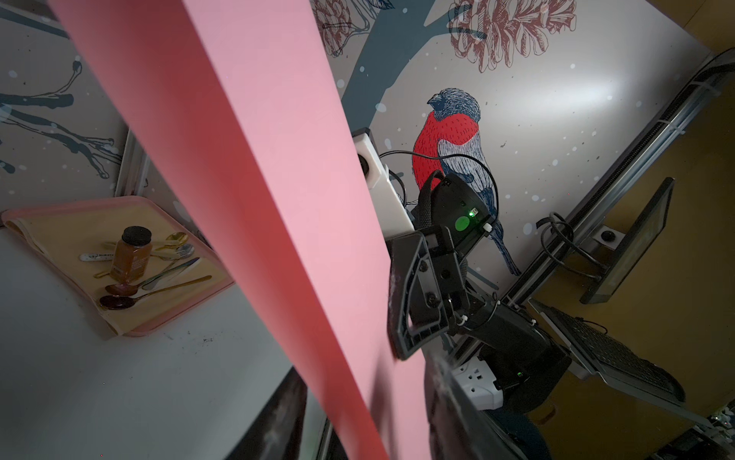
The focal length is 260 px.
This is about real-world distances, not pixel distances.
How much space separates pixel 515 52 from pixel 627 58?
0.210m

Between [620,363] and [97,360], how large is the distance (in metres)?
0.955

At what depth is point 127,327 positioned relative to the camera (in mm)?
456

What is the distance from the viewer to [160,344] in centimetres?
47.4

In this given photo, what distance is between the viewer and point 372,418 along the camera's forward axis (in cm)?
8.5

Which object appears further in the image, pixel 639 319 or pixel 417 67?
pixel 639 319

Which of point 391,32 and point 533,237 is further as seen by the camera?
point 533,237

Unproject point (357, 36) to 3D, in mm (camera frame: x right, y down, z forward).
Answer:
(-18, -379, 555)

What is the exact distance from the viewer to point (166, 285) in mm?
568

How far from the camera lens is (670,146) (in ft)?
1.771

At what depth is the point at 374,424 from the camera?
0.086m

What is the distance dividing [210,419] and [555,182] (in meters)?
0.809

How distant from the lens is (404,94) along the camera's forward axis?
576mm

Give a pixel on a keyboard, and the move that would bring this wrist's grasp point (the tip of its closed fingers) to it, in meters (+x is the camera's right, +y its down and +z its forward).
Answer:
(619, 358), offset (0.536, 0.213, 0.447)

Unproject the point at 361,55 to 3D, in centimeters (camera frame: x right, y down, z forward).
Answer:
(-0.9, -34.6, 56.4)

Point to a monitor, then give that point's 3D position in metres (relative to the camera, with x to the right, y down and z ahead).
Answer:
(632, 239), at (0.437, 0.022, 0.420)

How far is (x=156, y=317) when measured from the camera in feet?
1.652

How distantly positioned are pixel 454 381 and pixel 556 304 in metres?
0.755

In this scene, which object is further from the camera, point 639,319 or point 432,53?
point 639,319
